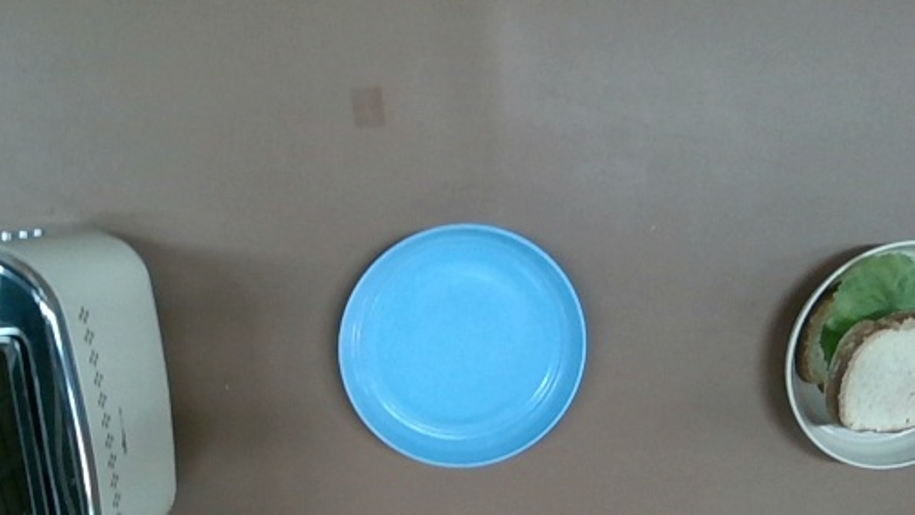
the lettuce at (886, 284) distance from lens	0.572 m
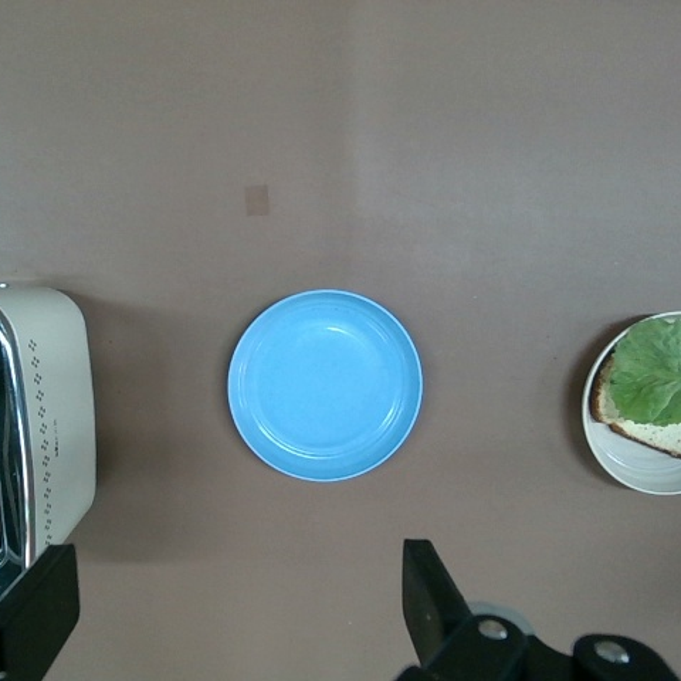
the lettuce distance from lens	0.561 m
